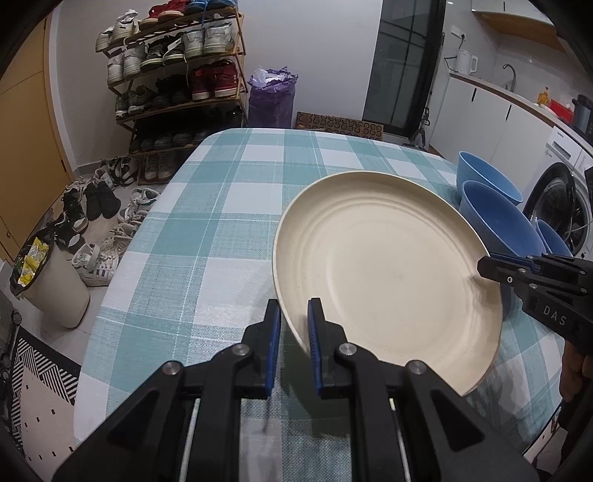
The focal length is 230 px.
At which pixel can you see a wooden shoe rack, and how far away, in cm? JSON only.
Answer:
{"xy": [178, 73], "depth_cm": 74.9}

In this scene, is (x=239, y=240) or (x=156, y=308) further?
(x=239, y=240)

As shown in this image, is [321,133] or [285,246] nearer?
[285,246]

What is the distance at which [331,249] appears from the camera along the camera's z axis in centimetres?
16.9

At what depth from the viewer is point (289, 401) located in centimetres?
14.2

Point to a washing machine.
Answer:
(560, 200)

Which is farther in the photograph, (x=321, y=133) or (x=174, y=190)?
(x=321, y=133)

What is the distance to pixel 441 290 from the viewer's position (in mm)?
160

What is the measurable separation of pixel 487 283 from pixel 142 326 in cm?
31.9

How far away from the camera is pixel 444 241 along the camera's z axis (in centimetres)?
18.6

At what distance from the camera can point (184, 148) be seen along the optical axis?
3.047ft

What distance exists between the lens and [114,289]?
18.3 cm

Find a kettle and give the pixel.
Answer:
(464, 63)

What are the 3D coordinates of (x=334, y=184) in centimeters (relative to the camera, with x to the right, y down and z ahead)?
(3.4, -5.2, 18.5)

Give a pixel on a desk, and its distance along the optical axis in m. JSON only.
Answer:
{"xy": [230, 207], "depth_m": 0.285}

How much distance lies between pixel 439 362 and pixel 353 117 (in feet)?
4.221

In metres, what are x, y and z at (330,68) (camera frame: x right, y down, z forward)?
(0.182, -0.903, 0.884)

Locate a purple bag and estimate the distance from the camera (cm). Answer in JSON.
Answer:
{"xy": [272, 94], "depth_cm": 71.9}

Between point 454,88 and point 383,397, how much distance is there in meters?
2.237

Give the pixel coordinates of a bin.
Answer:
(48, 281)

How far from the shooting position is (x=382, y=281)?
0.160 metres

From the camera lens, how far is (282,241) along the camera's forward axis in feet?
0.472

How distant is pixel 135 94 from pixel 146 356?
116.0 centimetres
